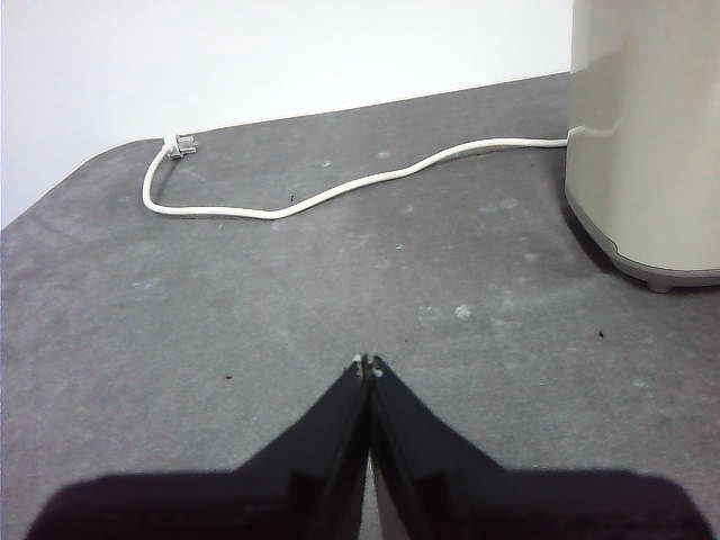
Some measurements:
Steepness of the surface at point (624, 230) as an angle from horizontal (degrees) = 87
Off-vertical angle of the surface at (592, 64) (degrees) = 0
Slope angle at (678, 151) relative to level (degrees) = 89
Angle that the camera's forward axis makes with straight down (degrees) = 57
